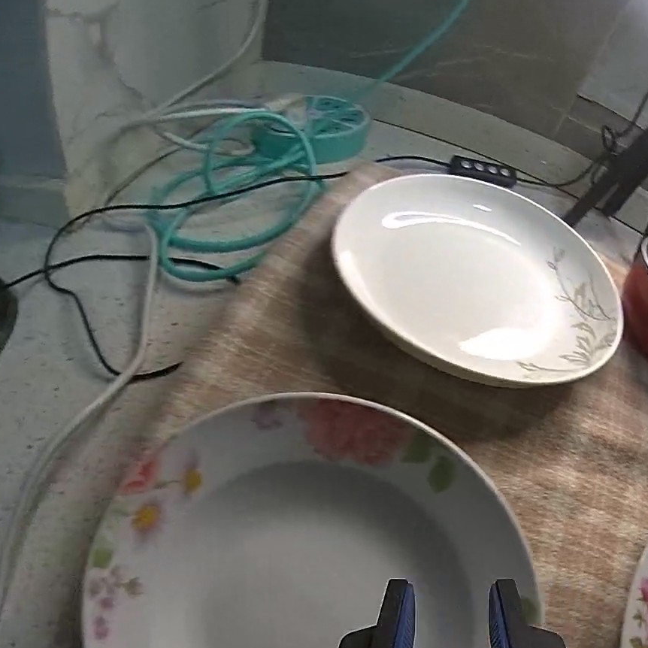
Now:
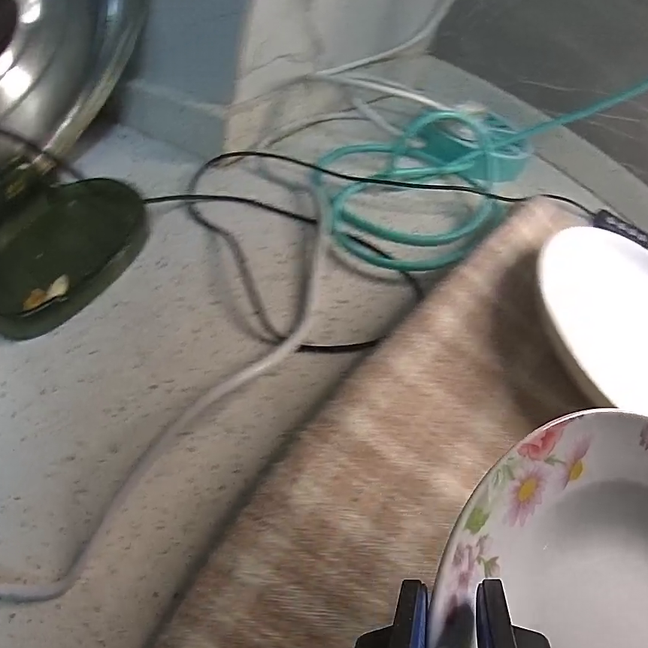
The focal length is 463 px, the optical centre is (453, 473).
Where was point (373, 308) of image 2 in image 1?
[200, 322]
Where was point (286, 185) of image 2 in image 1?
[125, 230]
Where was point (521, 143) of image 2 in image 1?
[355, 117]
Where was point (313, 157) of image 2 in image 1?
[148, 196]
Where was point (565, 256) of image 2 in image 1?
[370, 212]
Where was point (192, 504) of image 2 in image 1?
[65, 540]
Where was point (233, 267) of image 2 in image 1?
[82, 322]
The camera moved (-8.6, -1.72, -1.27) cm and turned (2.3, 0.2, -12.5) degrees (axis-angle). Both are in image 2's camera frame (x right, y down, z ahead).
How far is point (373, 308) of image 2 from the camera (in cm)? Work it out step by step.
Same point in image 1: (200, 322)
Lens distortion: too large to triangulate
Depth by eye ≈ 26.4 cm
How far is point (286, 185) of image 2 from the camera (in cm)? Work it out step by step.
Same point in image 1: (125, 230)
Lens distortion: too large to triangulate
Depth by eye ≈ 27.2 cm
